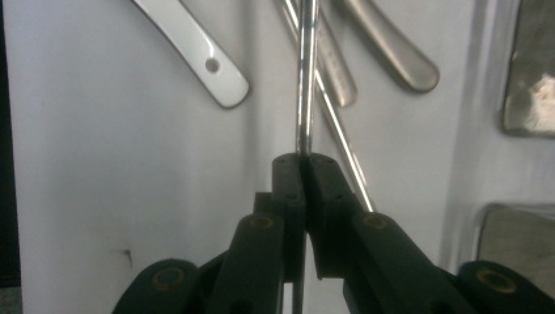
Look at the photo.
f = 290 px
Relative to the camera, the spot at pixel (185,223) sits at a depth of 13.9 centimeters.
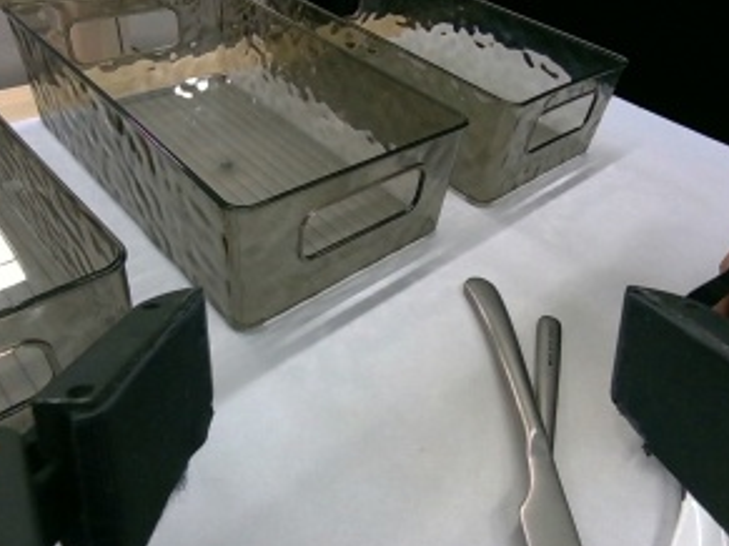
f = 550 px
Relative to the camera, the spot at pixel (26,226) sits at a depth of 29.8 centimeters.
